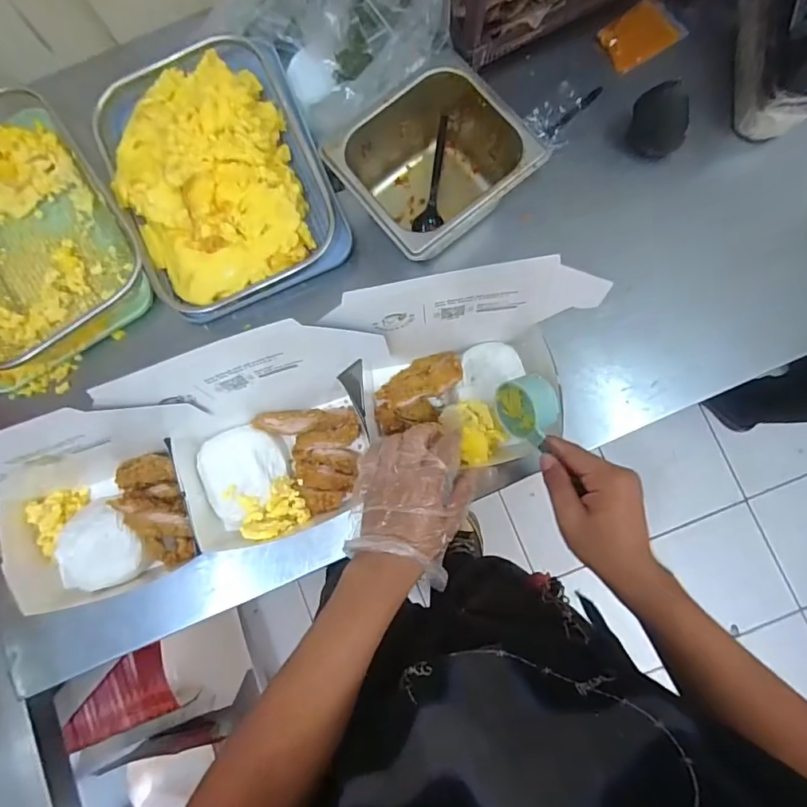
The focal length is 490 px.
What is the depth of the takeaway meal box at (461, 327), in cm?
46.2
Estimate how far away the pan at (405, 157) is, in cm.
52.5
